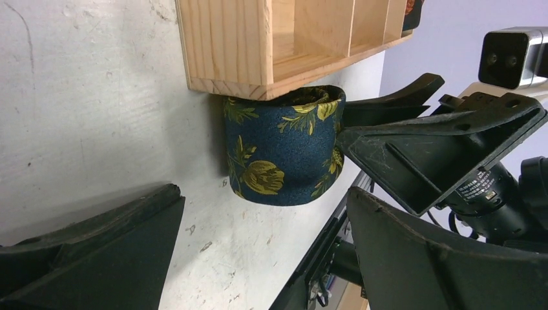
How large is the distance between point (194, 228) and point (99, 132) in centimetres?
8.6

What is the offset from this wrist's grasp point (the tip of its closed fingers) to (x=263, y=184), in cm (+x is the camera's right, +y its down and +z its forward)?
(0.0, -0.3, 0.6)

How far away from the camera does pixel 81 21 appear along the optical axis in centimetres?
9.8

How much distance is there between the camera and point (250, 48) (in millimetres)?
117

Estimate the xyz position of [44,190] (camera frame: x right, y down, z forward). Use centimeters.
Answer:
(-8.2, 1.2, 10.0)

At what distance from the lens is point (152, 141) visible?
0.135 meters

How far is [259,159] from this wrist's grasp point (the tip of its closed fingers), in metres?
0.017

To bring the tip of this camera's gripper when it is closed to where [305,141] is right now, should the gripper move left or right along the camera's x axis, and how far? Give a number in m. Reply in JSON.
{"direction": "right", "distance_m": 0.022}

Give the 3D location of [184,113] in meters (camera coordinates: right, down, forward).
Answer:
(-0.047, -0.024, 0.148)

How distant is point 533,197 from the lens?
0.217 m

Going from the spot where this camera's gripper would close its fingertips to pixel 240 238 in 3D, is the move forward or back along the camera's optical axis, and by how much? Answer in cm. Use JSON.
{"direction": "forward", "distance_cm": 7.8}

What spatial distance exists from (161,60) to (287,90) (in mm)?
60

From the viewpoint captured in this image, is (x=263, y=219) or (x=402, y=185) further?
(x=263, y=219)

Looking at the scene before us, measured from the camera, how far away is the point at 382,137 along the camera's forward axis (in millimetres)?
186

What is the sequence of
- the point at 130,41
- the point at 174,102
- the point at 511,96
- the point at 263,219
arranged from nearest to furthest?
1. the point at 130,41
2. the point at 174,102
3. the point at 511,96
4. the point at 263,219

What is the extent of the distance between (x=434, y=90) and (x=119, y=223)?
25.6 centimetres

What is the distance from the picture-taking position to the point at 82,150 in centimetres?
10.8

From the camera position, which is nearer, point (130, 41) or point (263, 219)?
point (130, 41)

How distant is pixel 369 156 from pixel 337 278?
1.539 feet

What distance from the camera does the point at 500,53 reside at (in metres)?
0.218

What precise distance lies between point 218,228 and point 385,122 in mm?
168

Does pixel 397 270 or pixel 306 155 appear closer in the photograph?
pixel 397 270

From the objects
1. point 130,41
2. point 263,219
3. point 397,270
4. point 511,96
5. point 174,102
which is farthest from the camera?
point 263,219

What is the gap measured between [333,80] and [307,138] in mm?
205

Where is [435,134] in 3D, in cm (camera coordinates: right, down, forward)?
(10.6, -1.5, 18.0)

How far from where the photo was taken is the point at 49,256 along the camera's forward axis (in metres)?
0.062

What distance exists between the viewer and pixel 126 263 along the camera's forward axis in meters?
0.094
